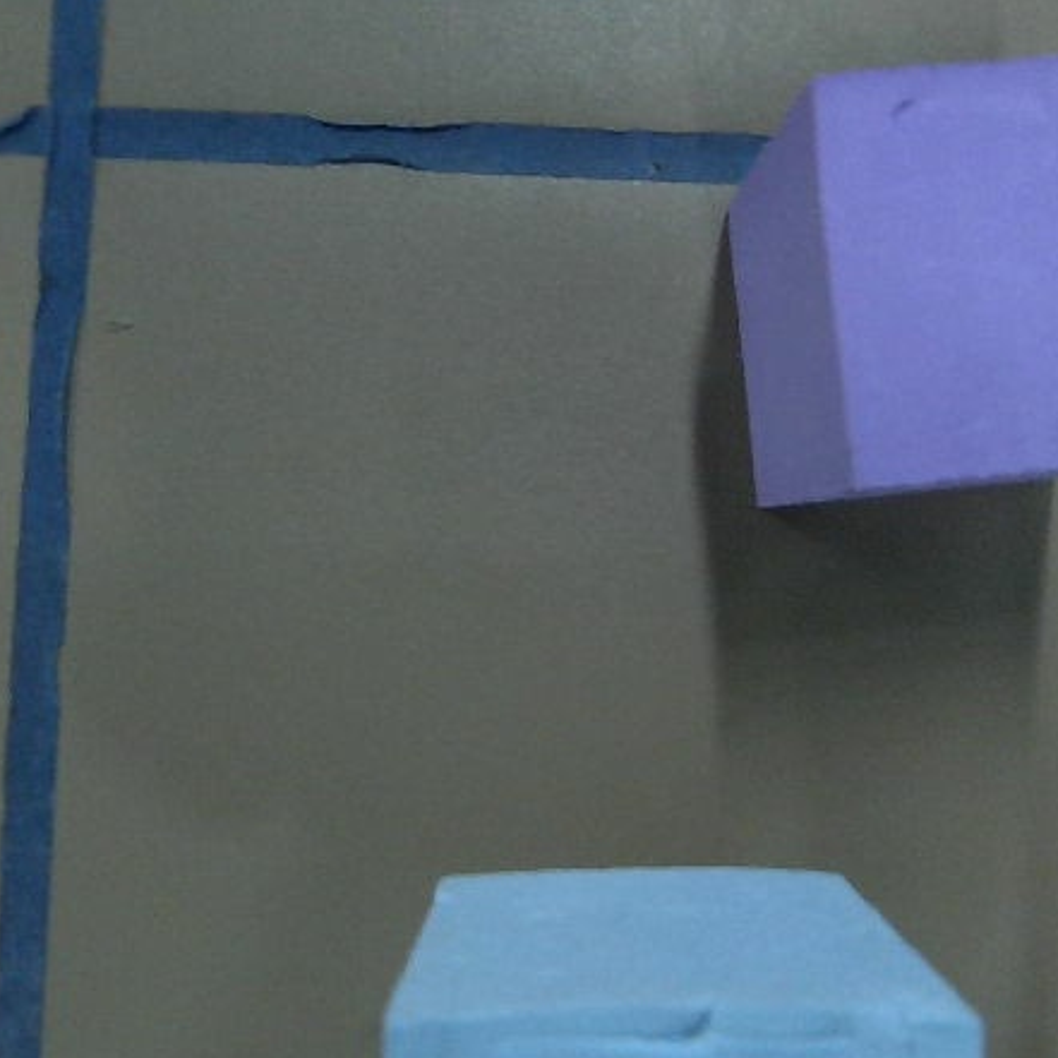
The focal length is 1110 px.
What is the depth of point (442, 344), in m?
0.22
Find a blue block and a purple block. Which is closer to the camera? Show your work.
Blue block: at (716, 984), depth ≈ 11.8 cm
Purple block: at (987, 255), depth ≈ 16.6 cm
Depths: 11.8 < 16.6
Answer: blue block
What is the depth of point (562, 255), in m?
0.22
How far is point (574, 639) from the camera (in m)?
0.22
